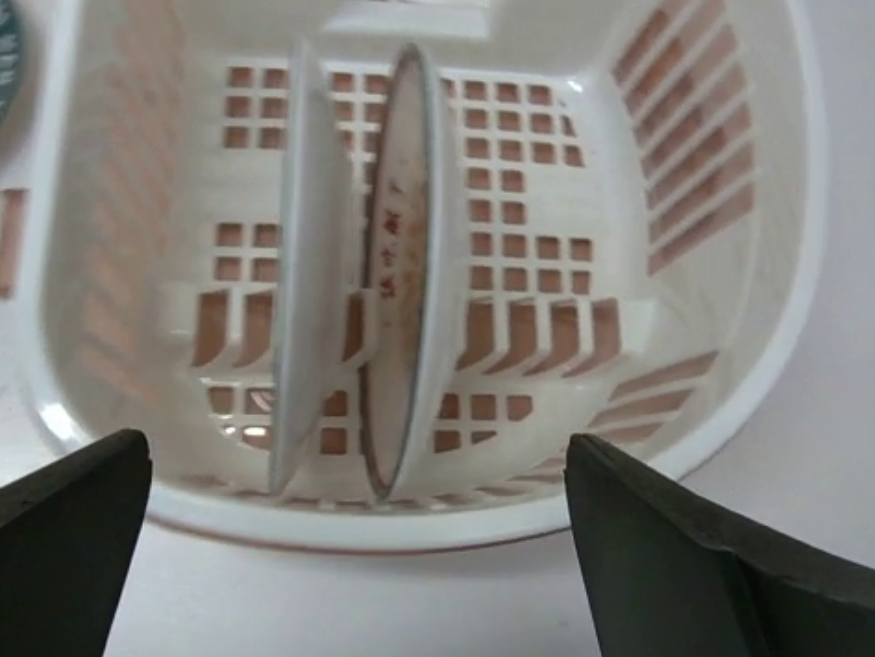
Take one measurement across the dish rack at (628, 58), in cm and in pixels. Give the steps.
Actual size ~ 31.6 cm
Opposite edges: (26, 235), (822, 235)
Apparent size = 822 - 26 = 796 px
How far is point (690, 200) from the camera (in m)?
0.392
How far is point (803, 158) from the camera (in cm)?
30.9
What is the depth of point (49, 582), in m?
0.106
